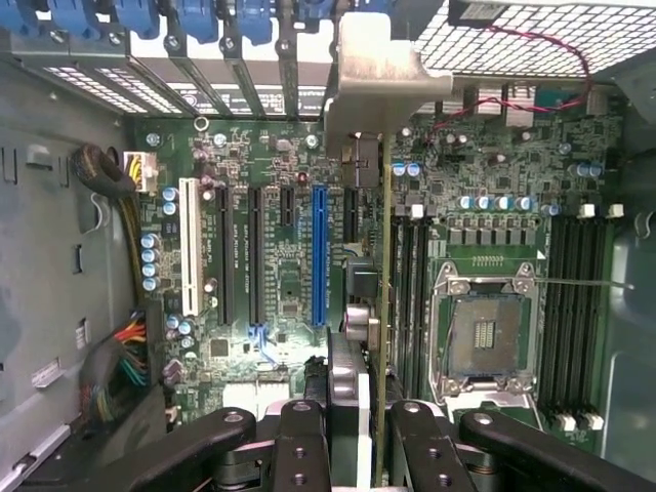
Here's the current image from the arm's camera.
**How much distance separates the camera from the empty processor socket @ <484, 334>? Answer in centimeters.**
It's roughly 28.0 centimeters from the lens.

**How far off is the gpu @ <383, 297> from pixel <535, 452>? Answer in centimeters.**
About 5.4 centimeters, straight-line.

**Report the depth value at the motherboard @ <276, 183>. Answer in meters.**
I'd estimate 0.261 meters.

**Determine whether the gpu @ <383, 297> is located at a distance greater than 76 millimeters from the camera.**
yep

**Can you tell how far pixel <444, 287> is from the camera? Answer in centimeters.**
I'd estimate 27.4 centimeters.

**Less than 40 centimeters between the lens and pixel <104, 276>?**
yep

